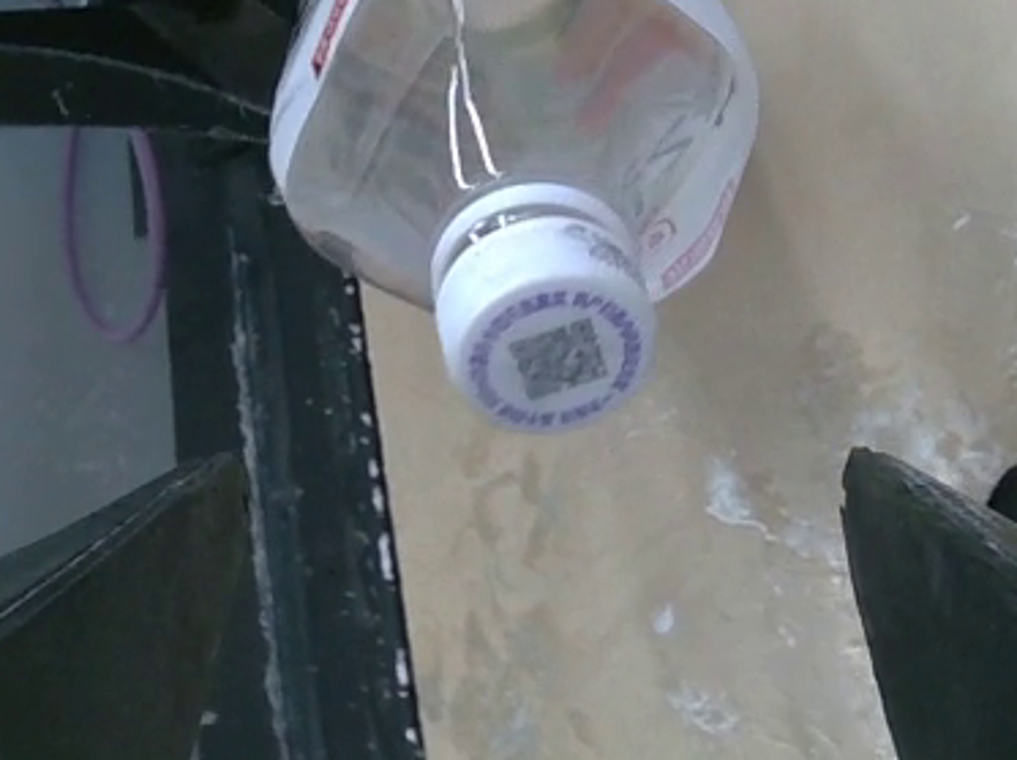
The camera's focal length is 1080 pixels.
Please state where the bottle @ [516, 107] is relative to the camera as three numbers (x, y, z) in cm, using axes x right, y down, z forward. (-0.5, -3.7, 16.6)
